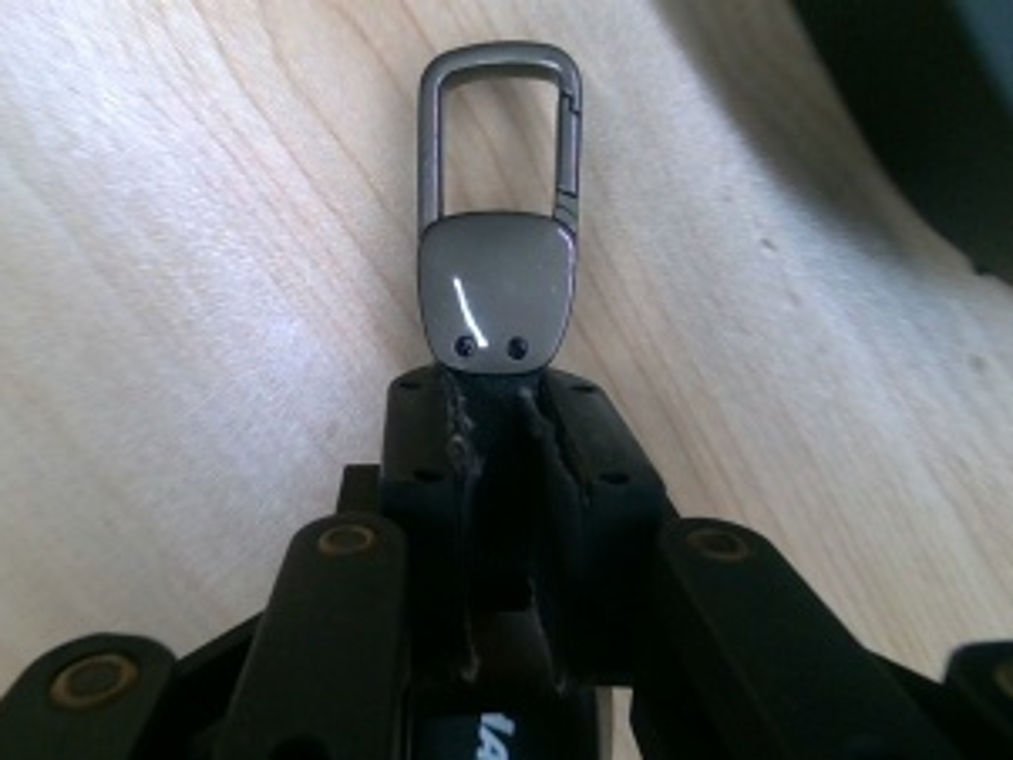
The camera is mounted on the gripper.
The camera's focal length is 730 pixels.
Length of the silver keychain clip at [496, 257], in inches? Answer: 1.4
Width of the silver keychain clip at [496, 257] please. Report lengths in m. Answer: 0.018
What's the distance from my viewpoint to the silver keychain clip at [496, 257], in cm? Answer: 8.3
